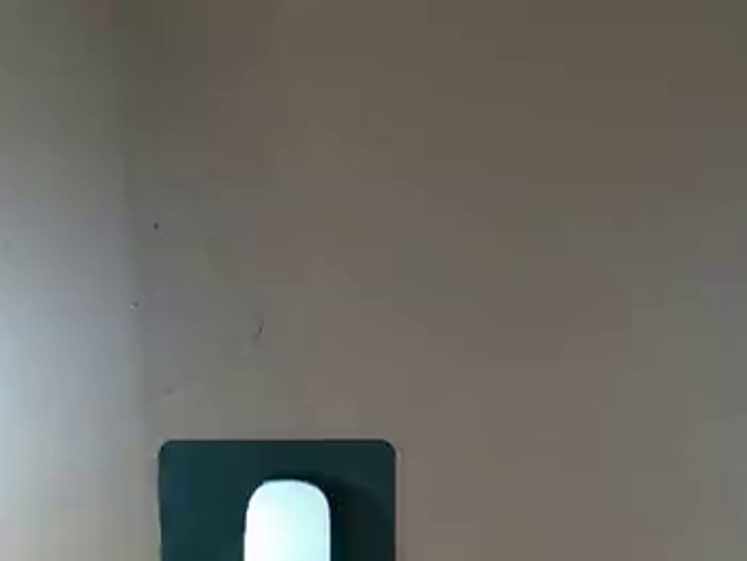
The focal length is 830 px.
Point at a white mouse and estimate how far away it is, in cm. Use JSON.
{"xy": [288, 510], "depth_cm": 55.6}
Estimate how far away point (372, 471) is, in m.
0.57
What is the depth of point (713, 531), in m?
0.57
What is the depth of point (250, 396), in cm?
57.2
